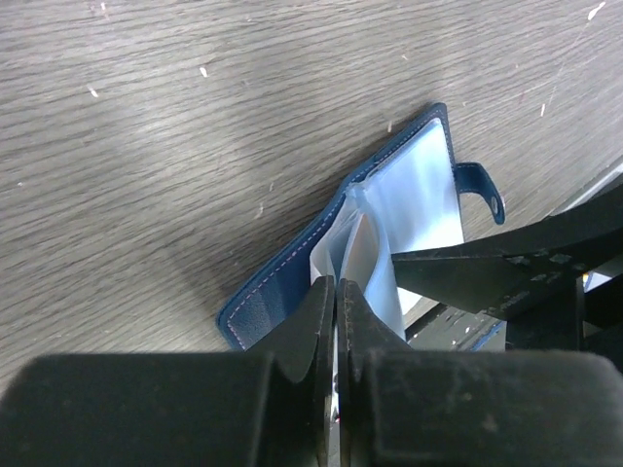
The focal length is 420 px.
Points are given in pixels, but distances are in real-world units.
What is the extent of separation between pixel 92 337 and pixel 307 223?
0.09 metres

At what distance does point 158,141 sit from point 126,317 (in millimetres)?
62

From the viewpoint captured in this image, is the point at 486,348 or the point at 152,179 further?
the point at 486,348

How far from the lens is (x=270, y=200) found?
0.17 meters

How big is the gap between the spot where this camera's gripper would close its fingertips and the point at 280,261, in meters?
0.03

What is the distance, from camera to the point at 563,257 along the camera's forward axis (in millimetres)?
162

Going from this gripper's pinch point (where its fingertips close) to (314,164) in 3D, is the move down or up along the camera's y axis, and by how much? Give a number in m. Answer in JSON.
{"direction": "up", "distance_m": 0.048}

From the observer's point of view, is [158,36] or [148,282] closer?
[158,36]

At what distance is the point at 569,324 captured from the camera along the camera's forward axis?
0.545ft

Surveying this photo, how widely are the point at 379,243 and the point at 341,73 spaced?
0.252 ft

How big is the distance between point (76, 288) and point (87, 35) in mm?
76

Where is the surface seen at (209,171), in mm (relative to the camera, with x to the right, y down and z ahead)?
(-36, -22, 154)

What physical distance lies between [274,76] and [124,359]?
0.464 ft

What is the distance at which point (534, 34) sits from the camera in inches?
10.06

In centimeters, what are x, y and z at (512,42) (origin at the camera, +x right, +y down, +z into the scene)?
(12.1, -11.5, 24.3)

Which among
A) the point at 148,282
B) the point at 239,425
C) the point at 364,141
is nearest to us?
the point at 239,425

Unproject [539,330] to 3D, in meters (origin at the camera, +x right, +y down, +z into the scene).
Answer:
(0.104, 0.044, 0.184)

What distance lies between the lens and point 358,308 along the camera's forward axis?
0.11 m

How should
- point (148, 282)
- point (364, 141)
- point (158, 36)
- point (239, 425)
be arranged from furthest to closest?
point (364, 141) → point (148, 282) → point (158, 36) → point (239, 425)

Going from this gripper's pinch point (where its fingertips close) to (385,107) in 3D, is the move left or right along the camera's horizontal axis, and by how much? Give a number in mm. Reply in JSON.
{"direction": "right", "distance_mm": 28}

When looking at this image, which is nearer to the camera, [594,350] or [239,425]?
[239,425]

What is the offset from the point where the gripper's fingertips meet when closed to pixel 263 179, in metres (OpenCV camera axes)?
(-0.026, -0.040, 0.019)

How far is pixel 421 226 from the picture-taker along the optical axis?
0.727 feet

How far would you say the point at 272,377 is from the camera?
0.124 feet

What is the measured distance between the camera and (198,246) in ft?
0.52

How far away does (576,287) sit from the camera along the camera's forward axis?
0.17 meters

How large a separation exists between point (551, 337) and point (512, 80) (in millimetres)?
164
